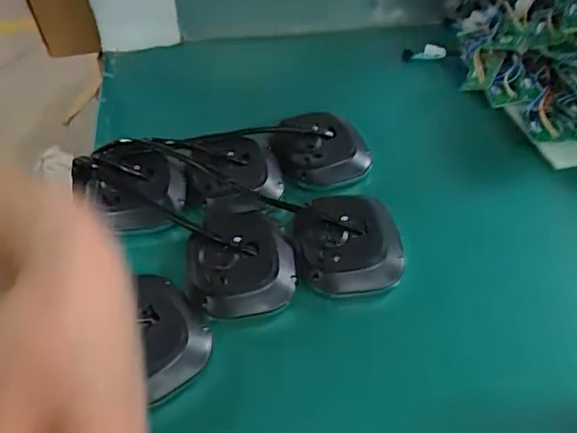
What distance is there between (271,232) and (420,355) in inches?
15.35

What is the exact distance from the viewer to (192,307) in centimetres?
57.2

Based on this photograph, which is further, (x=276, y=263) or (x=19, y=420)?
(x=276, y=263)

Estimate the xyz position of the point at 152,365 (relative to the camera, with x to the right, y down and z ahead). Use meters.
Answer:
(-0.124, 0.135, 0.510)

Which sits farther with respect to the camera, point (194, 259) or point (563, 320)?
point (563, 320)

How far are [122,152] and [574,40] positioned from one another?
25.23 inches

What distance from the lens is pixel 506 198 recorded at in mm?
811

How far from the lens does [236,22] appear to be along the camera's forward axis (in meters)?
1.137

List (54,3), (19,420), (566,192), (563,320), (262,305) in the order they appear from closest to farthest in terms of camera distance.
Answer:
1. (19,420)
2. (262,305)
3. (566,192)
4. (563,320)
5. (54,3)

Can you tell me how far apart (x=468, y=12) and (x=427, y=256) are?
491 mm

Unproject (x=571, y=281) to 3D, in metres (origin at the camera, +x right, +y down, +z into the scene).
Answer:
(0.440, 0.101, 0.876)

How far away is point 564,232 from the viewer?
0.843 m

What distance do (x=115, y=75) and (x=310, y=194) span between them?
0.584 metres

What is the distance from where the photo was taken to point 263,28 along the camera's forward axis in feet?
3.775

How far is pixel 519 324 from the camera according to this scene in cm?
89.1

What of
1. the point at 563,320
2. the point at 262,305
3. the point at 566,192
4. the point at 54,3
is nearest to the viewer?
the point at 262,305

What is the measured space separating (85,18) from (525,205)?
0.852m

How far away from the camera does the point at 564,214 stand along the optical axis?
0.829 meters

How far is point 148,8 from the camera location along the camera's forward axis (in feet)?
3.325

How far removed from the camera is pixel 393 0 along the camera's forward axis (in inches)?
47.78

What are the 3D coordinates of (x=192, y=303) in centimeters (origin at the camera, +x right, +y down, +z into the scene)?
(-9.8, 8.9, 57.4)

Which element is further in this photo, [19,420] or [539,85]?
[539,85]

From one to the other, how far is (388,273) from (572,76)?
0.462 metres
